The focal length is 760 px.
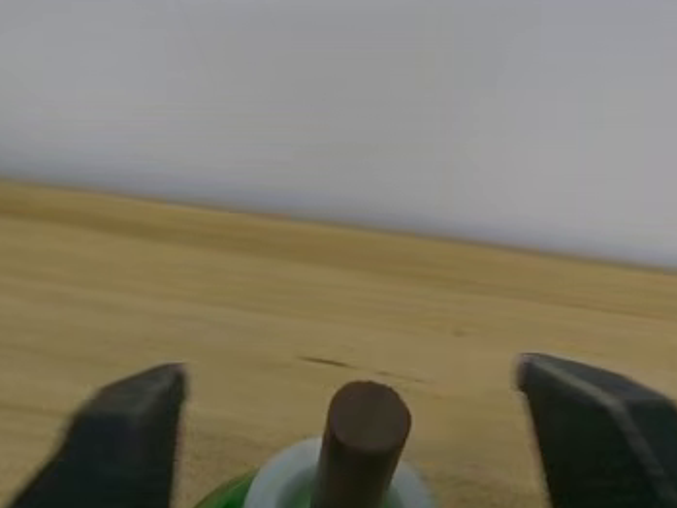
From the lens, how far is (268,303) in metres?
0.160

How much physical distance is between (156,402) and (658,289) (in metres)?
0.139

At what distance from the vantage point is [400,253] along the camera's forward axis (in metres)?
0.179

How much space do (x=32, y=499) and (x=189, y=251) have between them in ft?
0.351

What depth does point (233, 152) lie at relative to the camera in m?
0.179

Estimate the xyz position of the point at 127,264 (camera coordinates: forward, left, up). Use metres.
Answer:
(0.163, 0.047, -0.003)

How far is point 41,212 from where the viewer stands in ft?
0.571

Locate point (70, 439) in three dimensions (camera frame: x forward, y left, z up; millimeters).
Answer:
(72, 26, -18)

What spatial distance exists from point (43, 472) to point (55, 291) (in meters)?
0.091

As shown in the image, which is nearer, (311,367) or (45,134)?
(311,367)

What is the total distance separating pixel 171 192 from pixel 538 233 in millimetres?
90

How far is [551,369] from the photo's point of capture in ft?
0.293

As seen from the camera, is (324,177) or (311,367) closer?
(311,367)

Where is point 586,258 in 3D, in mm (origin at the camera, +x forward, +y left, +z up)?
(187, -60, -2)

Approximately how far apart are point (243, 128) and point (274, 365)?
0.060 metres

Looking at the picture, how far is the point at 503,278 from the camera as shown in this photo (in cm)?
17.7

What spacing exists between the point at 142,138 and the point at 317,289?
0.186 ft

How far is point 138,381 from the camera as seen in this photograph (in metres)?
0.082

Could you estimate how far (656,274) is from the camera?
18.4 centimetres

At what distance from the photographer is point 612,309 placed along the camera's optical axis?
0.570ft
